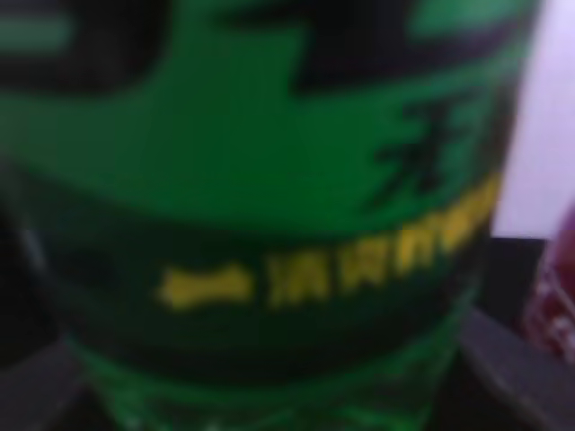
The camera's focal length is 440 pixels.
Give the depth of the spot at pixel (37, 374) relative to the camera. Measure in cm. A rough figure will do. Don't use digits.
Seven centimetres

the camera and the spot at pixel (48, 374) less than 10 centimetres apart?
Yes

From where this photo was taken, how far away is the spot at pixel (48, 364)? Measure in cm. A rough figure will do. Don't use digits.
Seven centimetres

